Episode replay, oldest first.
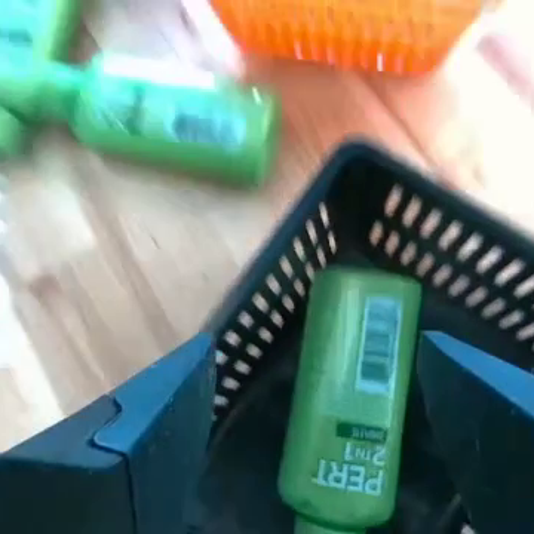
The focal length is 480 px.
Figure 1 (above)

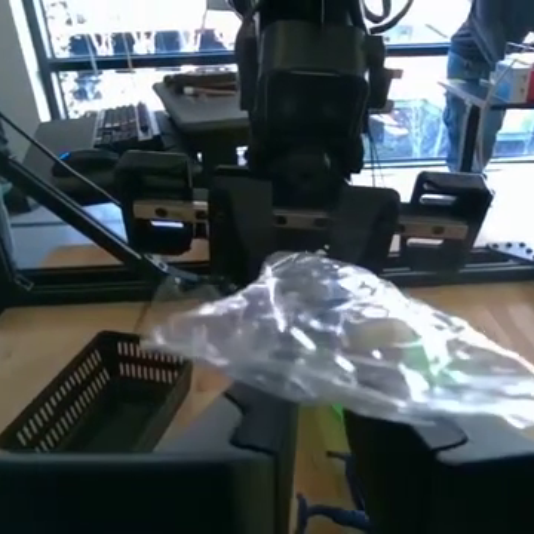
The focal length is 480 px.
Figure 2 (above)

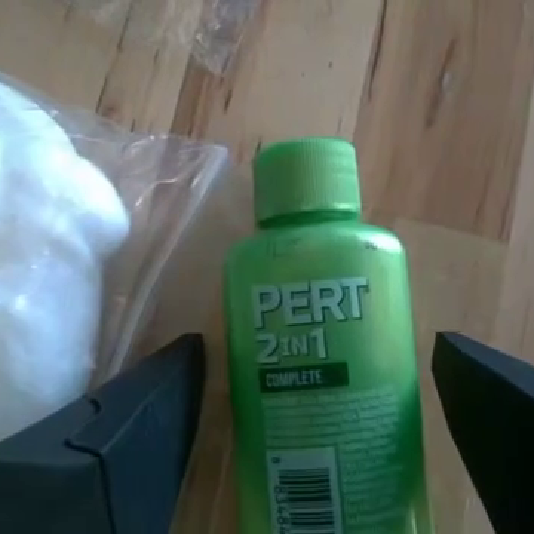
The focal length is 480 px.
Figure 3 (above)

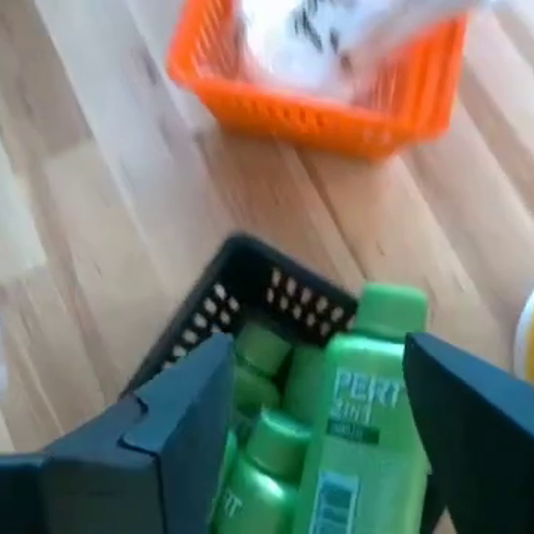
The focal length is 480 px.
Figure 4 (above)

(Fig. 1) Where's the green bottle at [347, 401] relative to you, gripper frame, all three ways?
Right by 1.0 cm; down by 3.5 cm; forward by 2.7 cm
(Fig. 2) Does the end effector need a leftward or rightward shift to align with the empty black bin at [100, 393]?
Left
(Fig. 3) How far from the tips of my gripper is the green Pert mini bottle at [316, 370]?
Roughly 2.6 cm
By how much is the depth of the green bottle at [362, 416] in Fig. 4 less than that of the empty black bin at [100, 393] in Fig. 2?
33.4 cm
